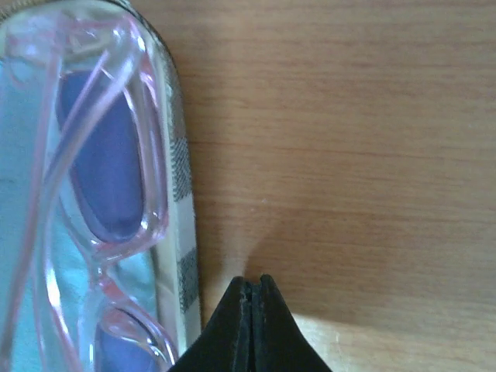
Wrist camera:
[INFO] the pale blue cloth at [19, 106] offset from the gripper tips along pointing direction: 2.5 centimetres.
[INFO] lateral correction for the pale blue cloth at [19, 106]: Left.
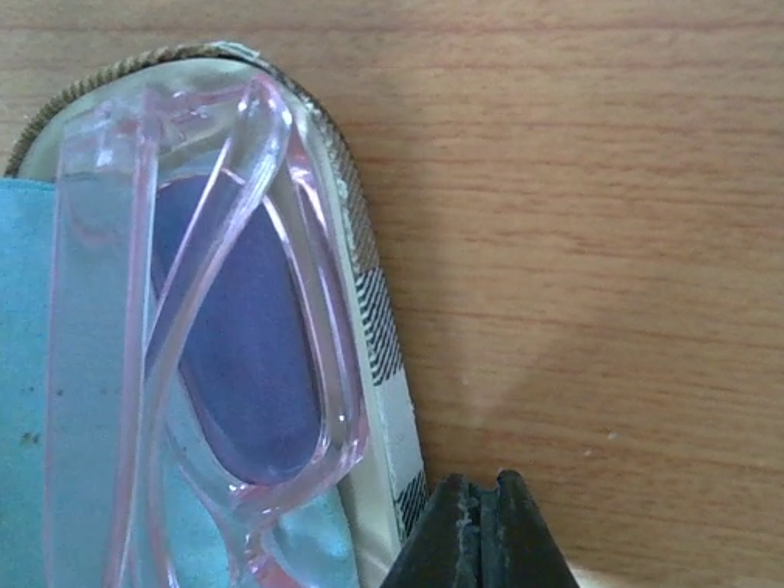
[INFO] the pale blue cloth at [14, 210] offset from the gripper tips along pointing direction: 1.6 centimetres.
[INFO] lateral correction for the pale blue cloth at [14, 210]: Left.
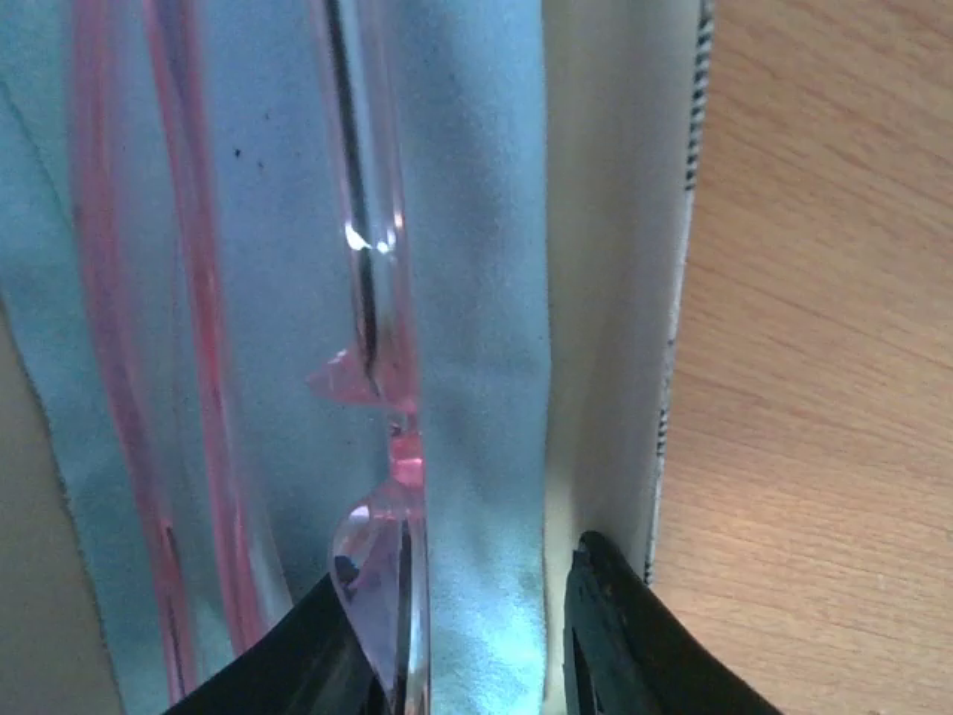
[INFO] the pale blue fabric cloth at [468, 78] offset from the gripper tips along pointing direction: 1.9 centimetres.
